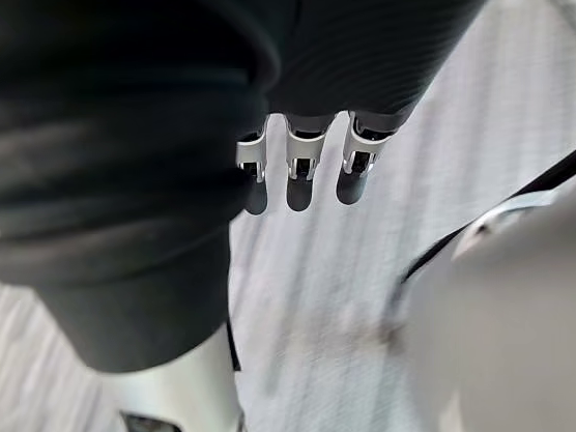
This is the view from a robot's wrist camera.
Work out how far the surface at (206, 276) is from the camera's viewpoint. No need to be exact. Roughly 7 cm.
Ranking the surface at (386, 192) and the surface at (570, 249) by distance from the camera, which comes out farther? The surface at (386, 192).
Is the surface at (265, 108) nearer to the point the photo was taken from than the surface at (439, 134)? Return a boolean. True
How far is the surface at (537, 420) from me, looking through this camera? No need to be exact. Roughly 14 cm.
